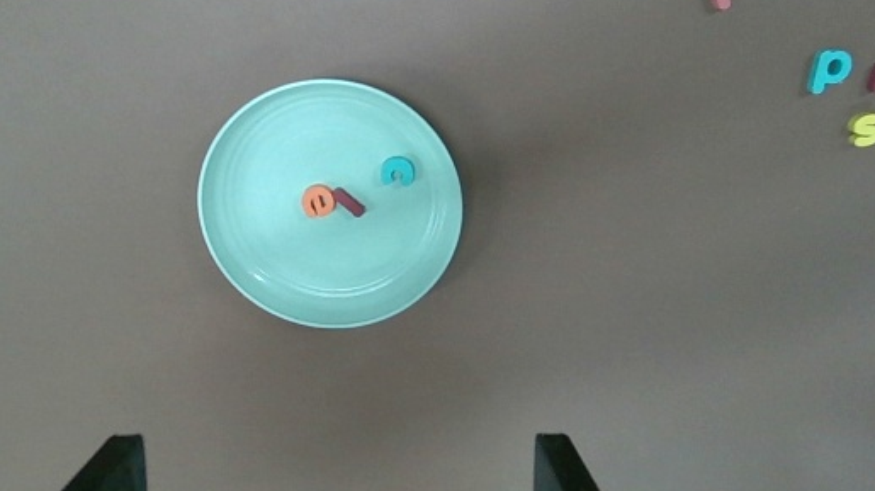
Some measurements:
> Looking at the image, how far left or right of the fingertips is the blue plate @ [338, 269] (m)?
0.026 m left.
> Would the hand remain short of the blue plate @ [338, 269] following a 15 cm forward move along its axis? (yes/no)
Yes.
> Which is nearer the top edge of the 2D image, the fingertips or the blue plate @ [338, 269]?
The blue plate @ [338, 269].
